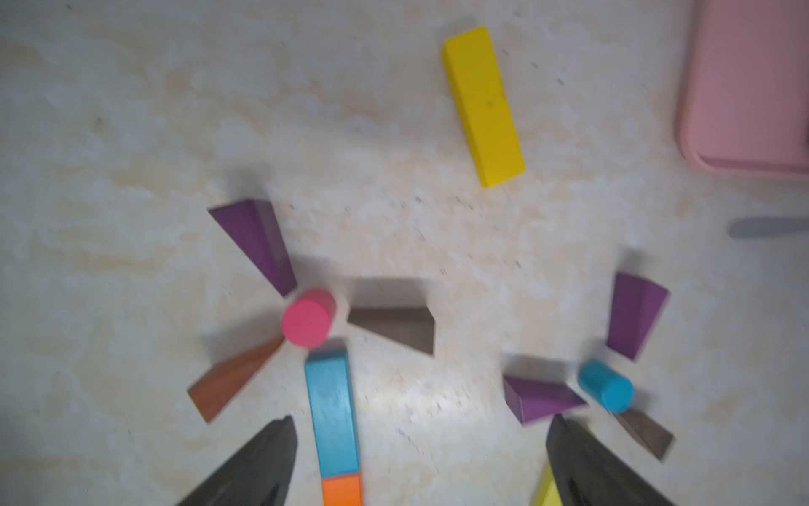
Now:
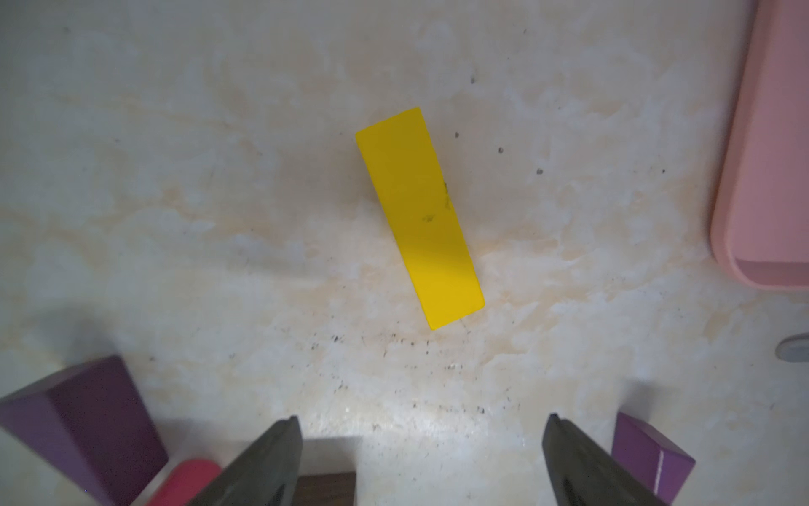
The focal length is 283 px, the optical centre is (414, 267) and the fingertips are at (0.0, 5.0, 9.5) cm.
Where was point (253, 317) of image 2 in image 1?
[363, 179]
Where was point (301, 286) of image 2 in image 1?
[396, 158]
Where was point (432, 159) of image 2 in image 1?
[493, 59]
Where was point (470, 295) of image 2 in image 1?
[515, 159]
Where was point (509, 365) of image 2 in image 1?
[537, 229]
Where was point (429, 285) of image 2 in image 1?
[487, 150]
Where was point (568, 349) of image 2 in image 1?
[579, 219]
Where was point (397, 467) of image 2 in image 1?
[456, 306]
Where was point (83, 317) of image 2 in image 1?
[248, 172]
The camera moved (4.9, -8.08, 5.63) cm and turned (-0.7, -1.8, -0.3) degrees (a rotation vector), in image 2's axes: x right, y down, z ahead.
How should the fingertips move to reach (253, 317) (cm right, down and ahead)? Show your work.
Same point in image 1: (363, 179)
Lens distortion: small, but non-square pixels can throw off triangulation
Depth by eye ≈ 13.6 cm
Right of the camera ≈ -7.8 cm
Down from the camera ≈ 2.2 cm
Offset = (right, down, depth) - fingertips = (-7.8, 2.2, 13.6) - (0.0, 5.0, 9.5) = (-7.8, -2.8, 4.1) cm
Between the fingers? no
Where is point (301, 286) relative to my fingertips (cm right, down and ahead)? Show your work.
Same point in image 1: (396, 158)
Lens distortion: small, but non-square pixels can throw off triangulation
Depth by eye ≈ 13.6 cm
Right of the camera = (x - centre x) × depth / focal length = (301 - 414) × 13.6 / 283 = -5.4 cm
Down from the camera = (y - centre y) × depth / focal length = (286 - 267) × 13.6 / 283 = 0.9 cm
Offset = (right, down, depth) - fingertips = (-5.4, 0.9, 13.6) - (0.0, 5.0, 9.5) = (-5.4, -4.1, 4.1) cm
Between the fingers? no
